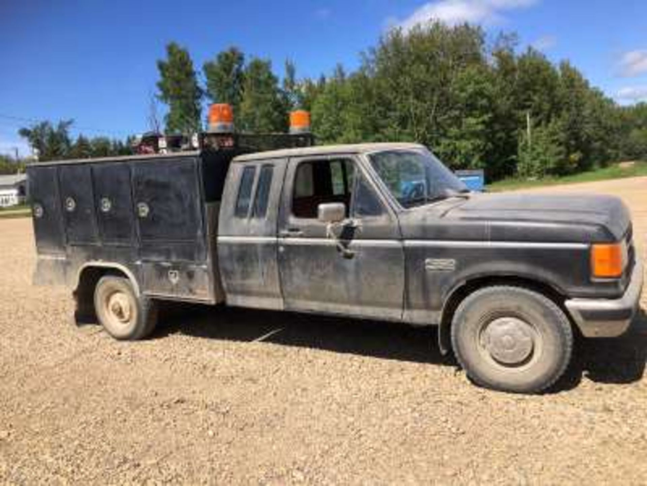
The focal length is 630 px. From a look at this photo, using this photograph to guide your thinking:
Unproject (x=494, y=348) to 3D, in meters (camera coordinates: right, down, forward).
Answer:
(1.32, 0.81, 4.87)

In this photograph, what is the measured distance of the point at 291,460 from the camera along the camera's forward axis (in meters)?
4.05

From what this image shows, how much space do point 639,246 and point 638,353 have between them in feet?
17.7

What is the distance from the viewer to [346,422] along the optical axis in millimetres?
4539

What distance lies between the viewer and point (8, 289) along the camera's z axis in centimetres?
1091

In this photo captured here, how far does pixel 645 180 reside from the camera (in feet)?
109

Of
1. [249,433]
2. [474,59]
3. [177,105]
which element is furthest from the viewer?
[177,105]

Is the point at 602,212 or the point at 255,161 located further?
the point at 255,161

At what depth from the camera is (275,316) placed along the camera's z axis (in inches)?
302

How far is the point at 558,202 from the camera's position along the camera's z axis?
5.09 m

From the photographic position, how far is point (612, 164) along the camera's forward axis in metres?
60.6

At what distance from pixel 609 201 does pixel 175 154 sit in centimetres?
397

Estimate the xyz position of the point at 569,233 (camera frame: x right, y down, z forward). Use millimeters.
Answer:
(1722, -67, 4414)

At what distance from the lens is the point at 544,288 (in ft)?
15.6

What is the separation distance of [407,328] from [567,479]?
321 centimetres

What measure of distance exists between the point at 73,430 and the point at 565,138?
51.3 m

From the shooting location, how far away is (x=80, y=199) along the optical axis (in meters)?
7.06

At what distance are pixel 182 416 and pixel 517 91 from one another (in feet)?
165

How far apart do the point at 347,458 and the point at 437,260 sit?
1707 millimetres

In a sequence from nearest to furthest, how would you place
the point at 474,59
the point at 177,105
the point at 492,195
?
the point at 492,195 → the point at 474,59 → the point at 177,105

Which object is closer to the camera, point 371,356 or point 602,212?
point 602,212

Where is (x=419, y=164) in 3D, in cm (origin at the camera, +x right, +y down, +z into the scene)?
(89, -72, 582)

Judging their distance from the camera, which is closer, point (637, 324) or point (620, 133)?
point (637, 324)
